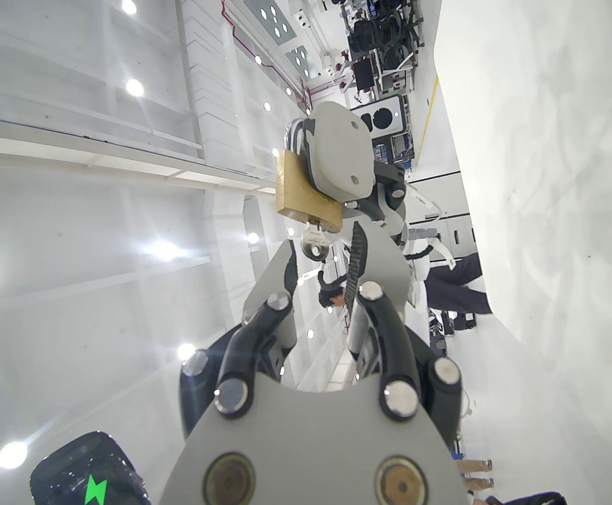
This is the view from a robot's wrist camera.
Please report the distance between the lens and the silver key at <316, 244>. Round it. Roughly 0.13 metres from the viewpoint.
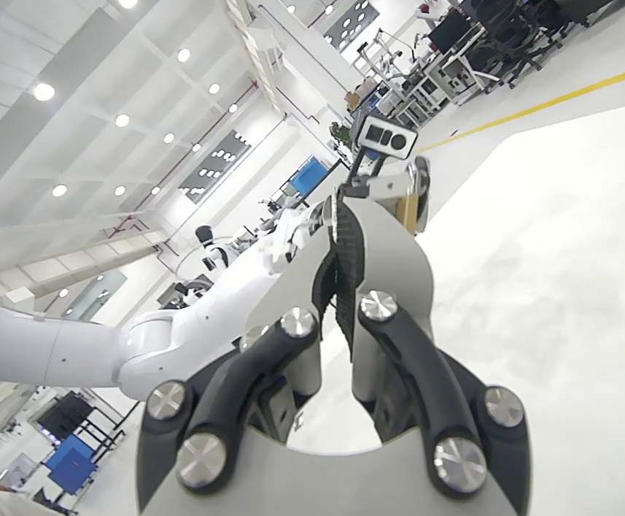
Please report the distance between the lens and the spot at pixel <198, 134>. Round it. Roughly 5.78 metres from the viewpoint.
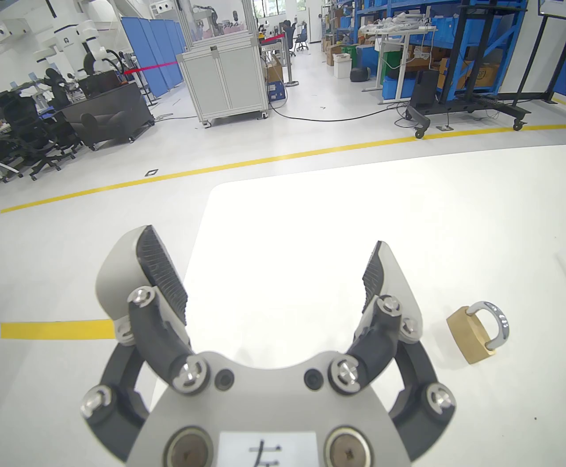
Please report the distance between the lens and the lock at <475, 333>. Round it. Roughly 0.18 metres from the viewpoint.
